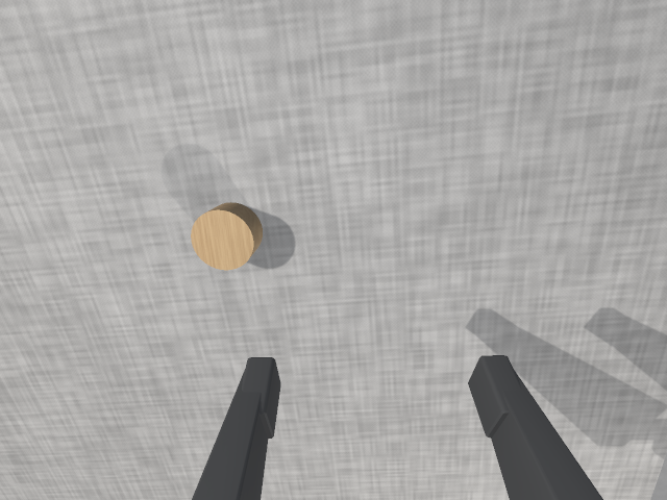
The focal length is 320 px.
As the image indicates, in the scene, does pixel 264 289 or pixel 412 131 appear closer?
pixel 412 131

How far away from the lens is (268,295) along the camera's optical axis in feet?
0.780

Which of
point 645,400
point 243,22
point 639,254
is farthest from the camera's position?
point 645,400

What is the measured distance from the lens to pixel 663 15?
6.73 inches

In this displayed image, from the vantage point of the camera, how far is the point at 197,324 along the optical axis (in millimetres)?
249

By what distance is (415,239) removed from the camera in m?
0.218

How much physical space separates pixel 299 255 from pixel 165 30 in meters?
0.154

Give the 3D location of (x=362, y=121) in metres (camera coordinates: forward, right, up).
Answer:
(0.195, 0.017, 0.078)

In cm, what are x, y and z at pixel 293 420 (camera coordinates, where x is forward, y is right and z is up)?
(27.8, -3.5, -14.8)

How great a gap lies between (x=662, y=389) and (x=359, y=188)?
28.7 cm

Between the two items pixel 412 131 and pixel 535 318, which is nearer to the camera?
pixel 412 131

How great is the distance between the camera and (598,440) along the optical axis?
0.272 m

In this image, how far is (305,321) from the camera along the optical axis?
0.801 ft

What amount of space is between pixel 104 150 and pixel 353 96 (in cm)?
16.2

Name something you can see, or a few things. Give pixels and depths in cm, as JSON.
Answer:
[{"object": "cylinder", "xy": [226, 235], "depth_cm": 19.9}]

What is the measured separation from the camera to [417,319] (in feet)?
0.786

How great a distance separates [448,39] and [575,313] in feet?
0.671

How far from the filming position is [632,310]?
0.755ft
